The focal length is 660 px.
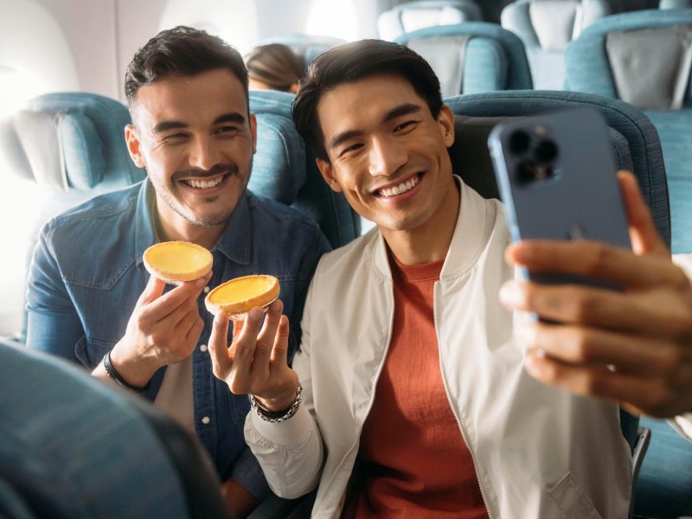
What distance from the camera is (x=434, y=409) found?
1.23 m

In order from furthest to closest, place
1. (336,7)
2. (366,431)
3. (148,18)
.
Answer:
(336,7)
(148,18)
(366,431)

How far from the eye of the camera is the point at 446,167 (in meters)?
1.31

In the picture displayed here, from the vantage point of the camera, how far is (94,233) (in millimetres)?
1574

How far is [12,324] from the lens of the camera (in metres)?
2.99

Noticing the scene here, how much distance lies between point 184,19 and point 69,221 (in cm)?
222

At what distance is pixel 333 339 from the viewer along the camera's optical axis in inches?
53.2

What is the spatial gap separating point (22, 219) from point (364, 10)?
3589mm

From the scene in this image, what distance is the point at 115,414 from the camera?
16.8 inches

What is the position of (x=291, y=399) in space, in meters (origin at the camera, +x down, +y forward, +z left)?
(0.26, 1.23, 0.10)

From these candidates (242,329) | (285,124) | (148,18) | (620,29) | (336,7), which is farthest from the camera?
(336,7)

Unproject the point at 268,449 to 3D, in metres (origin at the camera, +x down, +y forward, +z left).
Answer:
(0.36, 1.26, 0.15)

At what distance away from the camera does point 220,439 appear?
1490 mm

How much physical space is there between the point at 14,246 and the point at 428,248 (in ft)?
7.56

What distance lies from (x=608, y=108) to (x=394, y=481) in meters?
0.84

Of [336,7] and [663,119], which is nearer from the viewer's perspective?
[663,119]

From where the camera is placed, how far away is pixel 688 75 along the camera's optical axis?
2078 millimetres

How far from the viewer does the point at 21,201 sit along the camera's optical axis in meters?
2.83

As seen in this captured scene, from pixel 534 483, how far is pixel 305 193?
0.92 meters

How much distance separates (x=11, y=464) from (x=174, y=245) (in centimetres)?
94

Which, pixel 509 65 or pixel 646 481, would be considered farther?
pixel 509 65

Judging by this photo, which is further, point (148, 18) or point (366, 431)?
point (148, 18)

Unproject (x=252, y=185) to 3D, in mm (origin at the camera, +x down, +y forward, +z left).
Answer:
(-197, 1756, 249)
